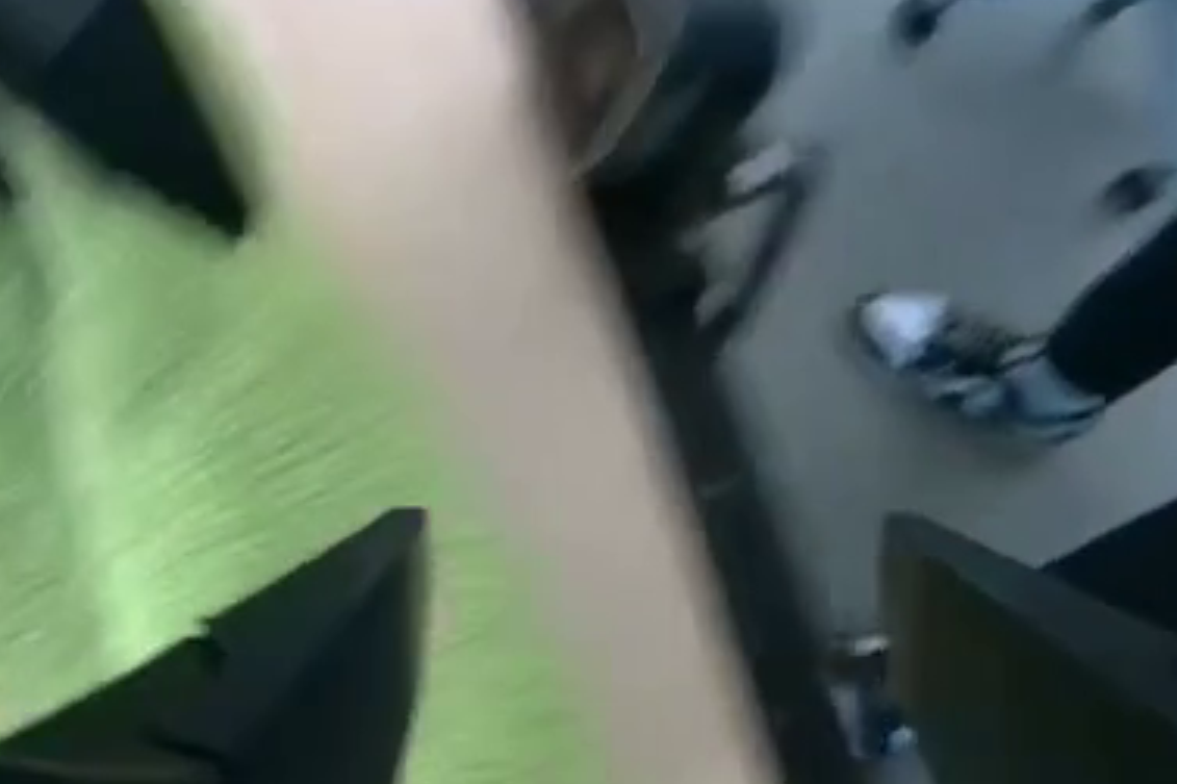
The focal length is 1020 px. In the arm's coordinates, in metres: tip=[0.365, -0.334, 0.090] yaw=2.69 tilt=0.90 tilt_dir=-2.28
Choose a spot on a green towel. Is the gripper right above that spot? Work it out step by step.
Green towel: at (142, 426)
Spot straight below the gripper: (494, 694)
Error right in the image ≈ -0.063 m
Error up in the image ≈ 0.039 m
Image right, in the arm's axes = (cos(yaw), sin(yaw)) = (cos(2.69), sin(2.69)) = (-0.900, 0.436)
Image up, in the arm's axes = (-sin(yaw), cos(yaw)) = (-0.436, -0.900)
Move = error right * image right + error up * image up = -0.063 * (-0.900, 0.436) + 0.039 * (-0.436, -0.900) = (0.040, -0.063) m
Target = tip + move = (0.365, -0.334) + (0.040, -0.063) = (0.405, -0.397) m
Length of the move = sqrt(0.040^2 + (-0.063)^2) = 0.075 m
Lined up (within 0.02 m)? 0.075 >= 0.02, so no
